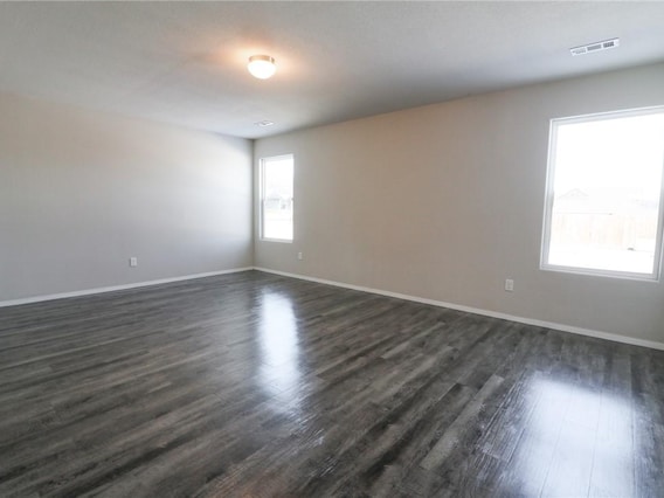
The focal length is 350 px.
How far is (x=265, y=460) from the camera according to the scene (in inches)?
68.0

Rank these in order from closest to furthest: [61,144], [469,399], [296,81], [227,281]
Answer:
1. [469,399]
2. [296,81]
3. [61,144]
4. [227,281]

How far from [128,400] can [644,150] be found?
15.4 feet

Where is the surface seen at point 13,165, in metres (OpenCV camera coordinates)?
(-3.85, -1.01, 4.12)

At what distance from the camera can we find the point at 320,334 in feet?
11.3

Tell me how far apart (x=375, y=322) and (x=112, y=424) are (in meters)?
2.59

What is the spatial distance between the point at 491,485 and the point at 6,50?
463cm

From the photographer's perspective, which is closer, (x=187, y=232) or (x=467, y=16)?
(x=467, y=16)

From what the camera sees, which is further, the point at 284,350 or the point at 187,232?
the point at 187,232

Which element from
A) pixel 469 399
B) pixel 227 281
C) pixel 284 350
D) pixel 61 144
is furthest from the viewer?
pixel 227 281

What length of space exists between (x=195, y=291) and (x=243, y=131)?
284 centimetres

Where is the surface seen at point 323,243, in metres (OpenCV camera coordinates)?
(-0.16, -0.09, 5.87)

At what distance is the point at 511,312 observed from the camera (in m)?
4.05

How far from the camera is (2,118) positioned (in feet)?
13.1

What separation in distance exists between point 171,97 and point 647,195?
5038 millimetres

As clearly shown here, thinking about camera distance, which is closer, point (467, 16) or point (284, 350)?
point (467, 16)

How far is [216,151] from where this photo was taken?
245 inches

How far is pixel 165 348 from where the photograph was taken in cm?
303

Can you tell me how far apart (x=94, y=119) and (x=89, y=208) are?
1214 mm

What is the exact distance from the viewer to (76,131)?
15.0 ft

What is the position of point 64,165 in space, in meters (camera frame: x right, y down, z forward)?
(-3.52, -1.10, 4.52)

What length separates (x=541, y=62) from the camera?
10.5ft

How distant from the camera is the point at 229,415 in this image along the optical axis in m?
2.09
